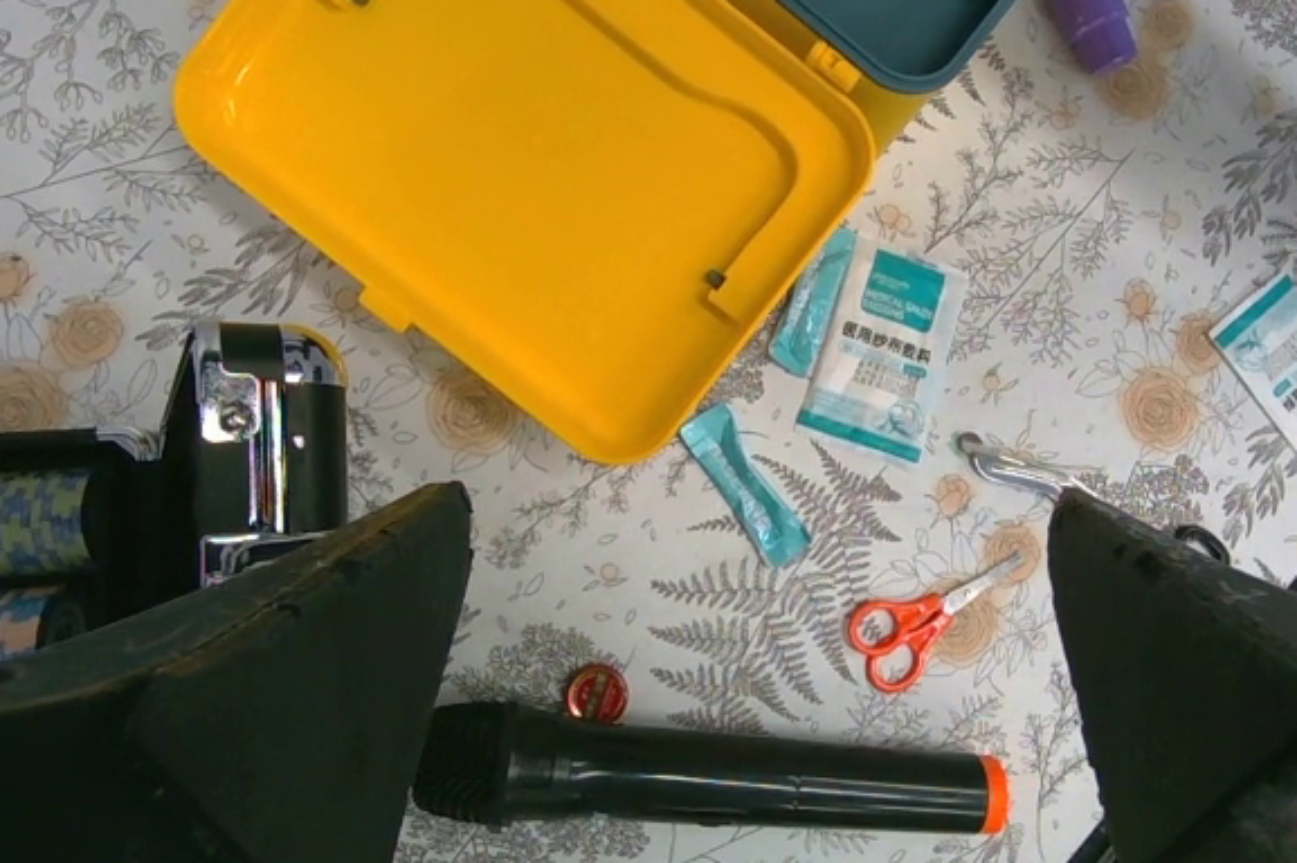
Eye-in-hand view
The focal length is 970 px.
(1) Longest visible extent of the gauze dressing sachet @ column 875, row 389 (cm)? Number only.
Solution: 9.3
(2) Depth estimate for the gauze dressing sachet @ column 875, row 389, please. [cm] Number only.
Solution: 45.1
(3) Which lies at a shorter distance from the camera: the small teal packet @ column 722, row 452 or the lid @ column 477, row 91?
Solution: lid
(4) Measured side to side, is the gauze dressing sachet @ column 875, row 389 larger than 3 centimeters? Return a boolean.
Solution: true
